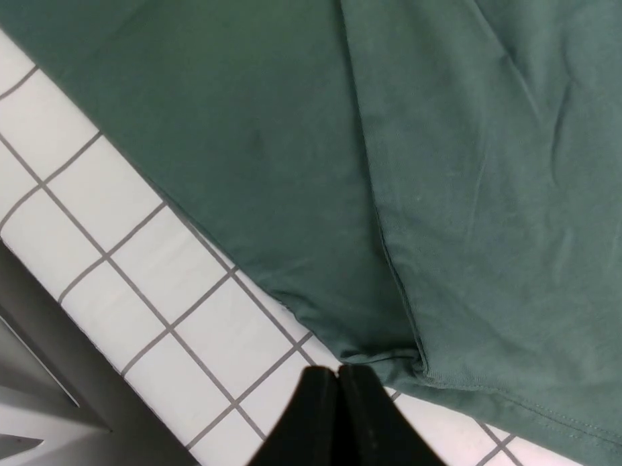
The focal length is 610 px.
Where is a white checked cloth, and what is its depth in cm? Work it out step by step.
Pixel: (210, 349)
Opposite edges: (26, 265), (130, 167)
Span in pixels = √((130 − 26)² + (265 − 167)²) = 143 px
Physical span ≈ 7.5 cm
Depth = focal length × physical span / span in pixels = 610 × 7.5 / 143 = 32.0 cm
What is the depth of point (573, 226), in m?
0.28
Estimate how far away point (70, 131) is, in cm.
31.3
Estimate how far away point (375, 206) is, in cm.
29.0
